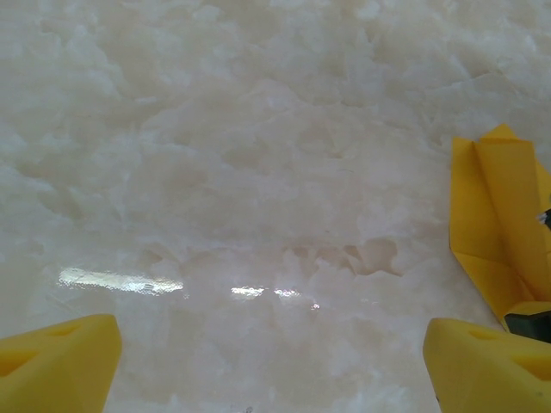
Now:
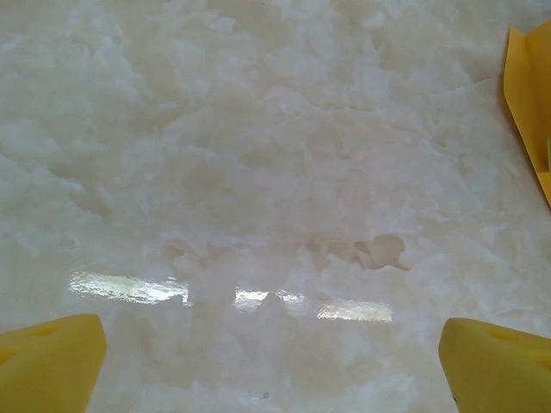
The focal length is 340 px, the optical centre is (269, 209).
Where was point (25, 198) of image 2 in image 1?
out of view
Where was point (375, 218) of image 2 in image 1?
[367, 220]
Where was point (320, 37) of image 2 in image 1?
[310, 28]
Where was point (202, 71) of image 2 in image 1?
[184, 63]
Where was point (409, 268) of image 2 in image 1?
[402, 274]
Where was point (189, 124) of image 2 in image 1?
[169, 120]
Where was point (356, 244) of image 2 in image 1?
[347, 248]
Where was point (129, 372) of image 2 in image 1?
hidden
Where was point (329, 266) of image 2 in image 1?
[317, 271]
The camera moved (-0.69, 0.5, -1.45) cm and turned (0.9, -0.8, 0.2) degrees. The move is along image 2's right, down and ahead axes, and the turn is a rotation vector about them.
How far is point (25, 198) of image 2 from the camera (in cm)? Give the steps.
In image 1: out of view, so can't triangulate
Estimated depth ≈ 22.0 cm
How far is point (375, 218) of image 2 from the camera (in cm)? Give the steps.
In image 1: (367, 220)
Lens distortion: small
Without the rotation = (367, 220) rotated by (-0.9, 0.8, -0.2) degrees = (372, 225)
Parallax in y = 225 - 218 = 7 px, too small to triangulate
Estimated depth ≈ 25.5 cm
